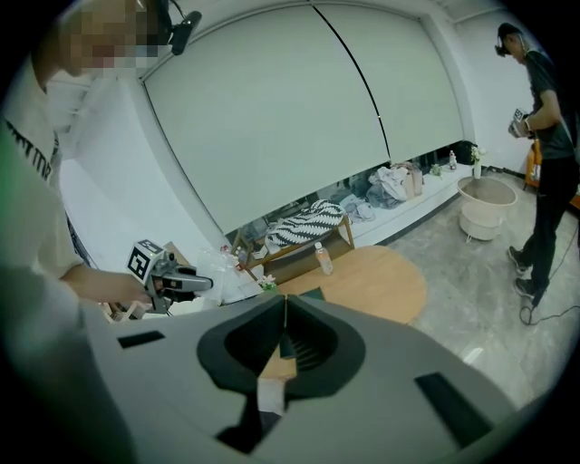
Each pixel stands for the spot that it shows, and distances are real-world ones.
Q: need distance the spot at pixel (283, 351) to the spot at pixel (195, 150)
A: 143.0 cm
Q: Which one's further back, the spot at pixel (414, 214) or the spot at pixel (195, 150)?
A: the spot at pixel (414, 214)
Q: Okay, the spot at pixel (357, 181) versus the spot at pixel (415, 260): which one's closer to the camera?
A: the spot at pixel (415, 260)
Q: Find the depth of the spot at pixel (289, 137).
A: 94.0 cm
